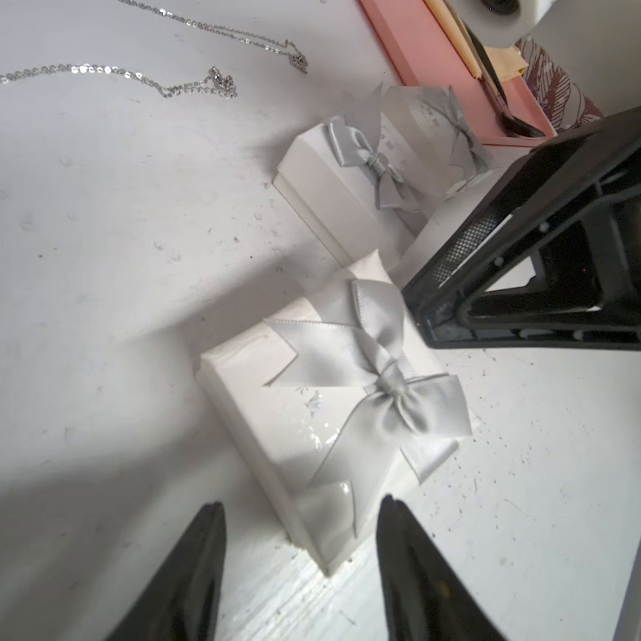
Operator: Is the grey satin bow at (393,389) left or right of the gripper, and by how much?
A) left 3 centimeters
B) right 3 centimeters
Robot: B) right 3 centimeters
Operator: With 5 centimeters more along my pointing direction, would I still be short of the grey satin bow at (393,389)?
A) Yes
B) No
Robot: B) No
